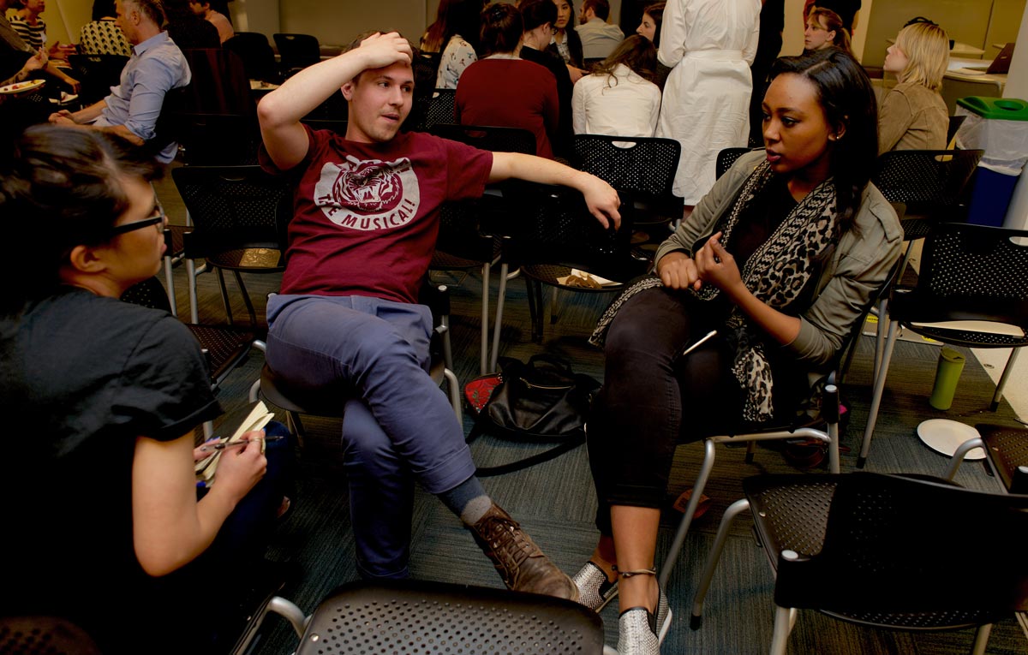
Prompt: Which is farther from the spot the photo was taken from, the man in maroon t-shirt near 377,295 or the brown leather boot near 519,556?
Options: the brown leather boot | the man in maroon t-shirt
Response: the man in maroon t-shirt

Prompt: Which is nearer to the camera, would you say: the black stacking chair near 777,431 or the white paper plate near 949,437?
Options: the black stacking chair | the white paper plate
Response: the black stacking chair

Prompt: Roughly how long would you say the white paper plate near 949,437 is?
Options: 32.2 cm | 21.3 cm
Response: 21.3 cm

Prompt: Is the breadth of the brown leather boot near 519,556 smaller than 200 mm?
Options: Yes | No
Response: Yes

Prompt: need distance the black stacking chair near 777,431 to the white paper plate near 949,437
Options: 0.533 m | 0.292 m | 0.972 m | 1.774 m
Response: 0.972 m

